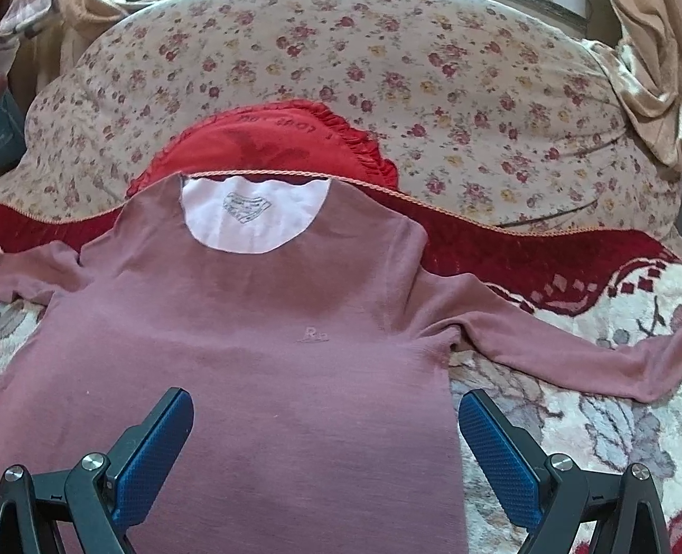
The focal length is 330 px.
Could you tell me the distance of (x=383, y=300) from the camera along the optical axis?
307 mm

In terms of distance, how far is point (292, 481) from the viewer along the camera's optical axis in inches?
6.25

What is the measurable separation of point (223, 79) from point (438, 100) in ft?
1.208

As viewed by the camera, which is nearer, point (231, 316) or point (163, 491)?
point (163, 491)

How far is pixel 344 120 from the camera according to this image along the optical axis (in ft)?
1.589

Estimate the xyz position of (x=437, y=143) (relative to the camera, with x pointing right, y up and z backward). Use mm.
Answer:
(157, 216, -483)

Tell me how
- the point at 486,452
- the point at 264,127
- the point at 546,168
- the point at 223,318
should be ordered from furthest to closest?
the point at 546,168, the point at 264,127, the point at 223,318, the point at 486,452

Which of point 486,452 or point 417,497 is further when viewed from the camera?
point 417,497

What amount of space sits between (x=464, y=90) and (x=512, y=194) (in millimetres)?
192

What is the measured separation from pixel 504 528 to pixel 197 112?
0.659m

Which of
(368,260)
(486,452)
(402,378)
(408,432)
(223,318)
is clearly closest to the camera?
(486,452)

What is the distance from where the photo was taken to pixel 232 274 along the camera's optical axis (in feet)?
0.979

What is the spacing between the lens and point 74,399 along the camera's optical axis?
0.549 ft

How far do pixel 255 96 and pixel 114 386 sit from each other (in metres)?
0.486

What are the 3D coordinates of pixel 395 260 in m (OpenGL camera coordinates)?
(0.056, 0.017, -0.327)

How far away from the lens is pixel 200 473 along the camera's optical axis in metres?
0.152

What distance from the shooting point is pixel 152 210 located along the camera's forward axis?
0.327 metres

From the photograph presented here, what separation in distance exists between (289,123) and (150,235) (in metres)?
0.223

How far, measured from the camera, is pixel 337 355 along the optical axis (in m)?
0.257

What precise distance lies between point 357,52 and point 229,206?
36.3 cm

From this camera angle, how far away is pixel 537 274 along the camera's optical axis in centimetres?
40.4

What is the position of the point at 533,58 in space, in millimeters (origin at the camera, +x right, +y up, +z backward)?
(355, 404, -418)

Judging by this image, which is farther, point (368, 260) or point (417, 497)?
point (368, 260)
